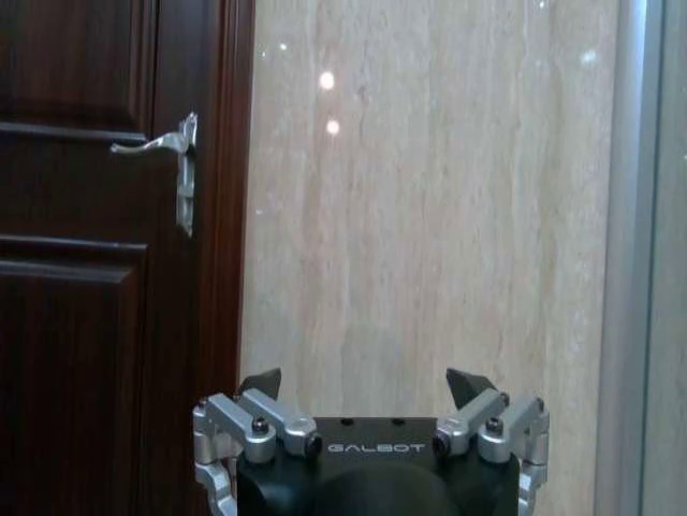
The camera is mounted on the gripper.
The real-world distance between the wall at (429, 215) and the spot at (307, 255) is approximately 170 mm.
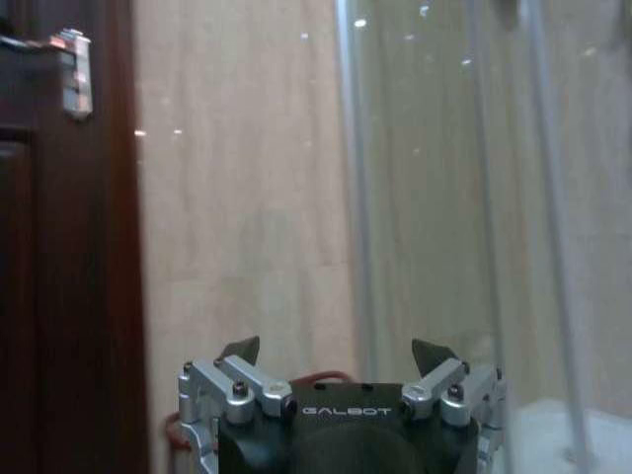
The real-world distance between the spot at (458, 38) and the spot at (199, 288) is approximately 1066 mm.
